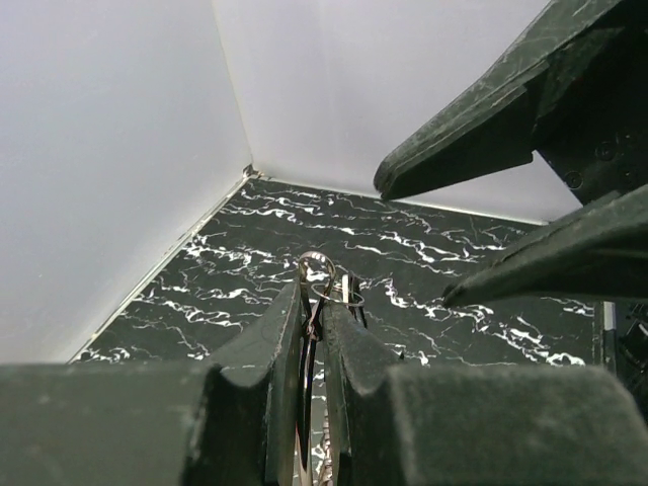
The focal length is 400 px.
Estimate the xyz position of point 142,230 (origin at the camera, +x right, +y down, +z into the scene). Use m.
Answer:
(-0.326, -0.029, 0.740)

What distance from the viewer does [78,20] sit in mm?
567

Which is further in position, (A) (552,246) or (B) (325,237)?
(B) (325,237)

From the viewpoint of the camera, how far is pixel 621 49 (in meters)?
0.11

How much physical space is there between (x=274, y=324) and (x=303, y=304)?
0.114 ft

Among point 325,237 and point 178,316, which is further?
point 325,237

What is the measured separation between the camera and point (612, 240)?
0.302ft

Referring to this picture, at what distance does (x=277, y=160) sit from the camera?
0.95 m

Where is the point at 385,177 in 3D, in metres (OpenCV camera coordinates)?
(0.021, -0.021, 0.123)

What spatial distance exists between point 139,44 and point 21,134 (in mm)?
245

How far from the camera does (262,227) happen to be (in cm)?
80.2

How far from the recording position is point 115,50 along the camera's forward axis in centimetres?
62.5

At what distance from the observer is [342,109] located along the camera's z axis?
0.78 meters

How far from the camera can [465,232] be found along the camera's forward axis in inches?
27.97

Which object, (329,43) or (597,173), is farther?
(329,43)

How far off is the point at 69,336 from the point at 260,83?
23.43 inches

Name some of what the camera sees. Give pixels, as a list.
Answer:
- thin silvery keyring [316,269]

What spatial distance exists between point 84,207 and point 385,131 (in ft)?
1.79
